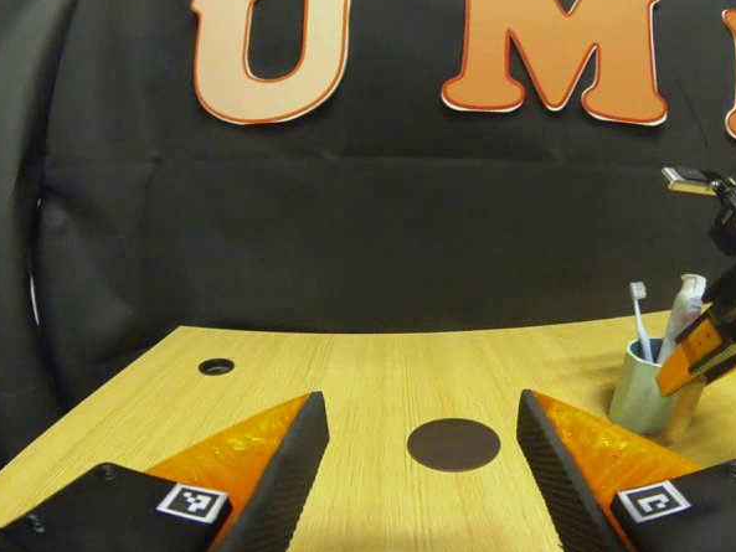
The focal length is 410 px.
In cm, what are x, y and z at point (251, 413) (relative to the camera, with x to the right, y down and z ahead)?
(-14.9, 19.6, 45.7)

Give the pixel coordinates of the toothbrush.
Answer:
(638,295)

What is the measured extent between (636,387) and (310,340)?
50.2cm

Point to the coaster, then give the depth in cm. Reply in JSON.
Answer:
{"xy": [453, 444], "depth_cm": 39.1}

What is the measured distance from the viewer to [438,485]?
0.33 meters

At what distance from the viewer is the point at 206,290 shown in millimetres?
680

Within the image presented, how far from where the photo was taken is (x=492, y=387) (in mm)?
506

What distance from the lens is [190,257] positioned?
65.5 centimetres

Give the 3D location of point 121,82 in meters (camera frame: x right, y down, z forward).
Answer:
(-0.456, -0.362, 0.523)

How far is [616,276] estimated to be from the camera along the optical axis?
2.051 feet

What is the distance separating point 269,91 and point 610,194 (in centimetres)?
58.7

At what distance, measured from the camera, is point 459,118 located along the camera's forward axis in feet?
1.75

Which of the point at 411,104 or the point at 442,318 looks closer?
the point at 411,104

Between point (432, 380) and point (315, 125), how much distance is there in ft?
1.49

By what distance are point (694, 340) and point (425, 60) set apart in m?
0.54

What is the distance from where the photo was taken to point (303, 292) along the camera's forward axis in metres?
0.67

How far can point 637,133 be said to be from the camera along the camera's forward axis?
1.648ft

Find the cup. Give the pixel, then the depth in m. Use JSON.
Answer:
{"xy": [642, 390], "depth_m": 0.341}

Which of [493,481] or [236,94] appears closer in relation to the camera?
[493,481]

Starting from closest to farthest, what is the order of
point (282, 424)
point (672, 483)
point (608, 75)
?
point (672, 483) < point (282, 424) < point (608, 75)
